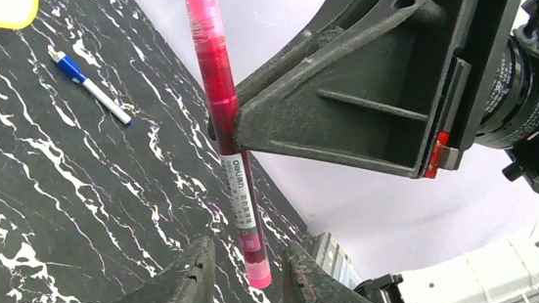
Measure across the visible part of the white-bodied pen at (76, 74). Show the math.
Physical size ~ 12.2 cm
Edge pixels: (49, 47), (128, 125)
Size in the image = sqrt((128 - 49)**2 + (125 - 47)**2) = 111 px
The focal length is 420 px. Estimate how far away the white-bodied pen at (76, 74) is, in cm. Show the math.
Distance = focal length * physical size / size in the image = 420 * 12.2 / 111 = 46.2 cm
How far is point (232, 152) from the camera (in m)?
0.143
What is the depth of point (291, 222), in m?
0.749
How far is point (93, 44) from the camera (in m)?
0.552
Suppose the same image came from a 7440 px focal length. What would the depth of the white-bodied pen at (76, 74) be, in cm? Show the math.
Distance = focal length * physical size / size in the image = 7440 * 12.2 / 111 = 817.7 cm
